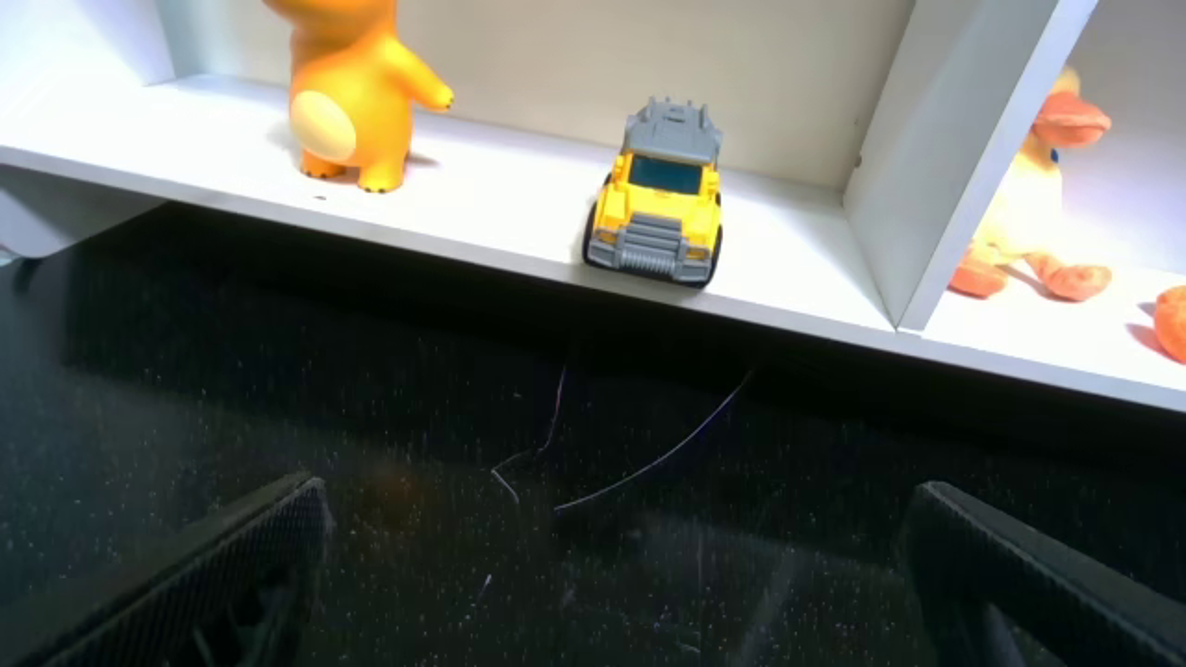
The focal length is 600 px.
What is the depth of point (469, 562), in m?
0.262
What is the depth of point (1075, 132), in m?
0.301
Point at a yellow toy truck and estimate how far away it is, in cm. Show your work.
Pixel: (653, 230)
Edges: (608, 176), (719, 200)
Size in the image = √((719 − 608)² + (200 − 176)²) = 114 px
True size ≈ 5.1 cm
Distance from the camera = focal length × true size ÷ size in the image = 600 × 5.1 ÷ 114 = 26.8 cm
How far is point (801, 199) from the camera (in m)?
0.418
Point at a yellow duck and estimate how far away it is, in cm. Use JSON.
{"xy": [1023, 219], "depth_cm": 32.5}
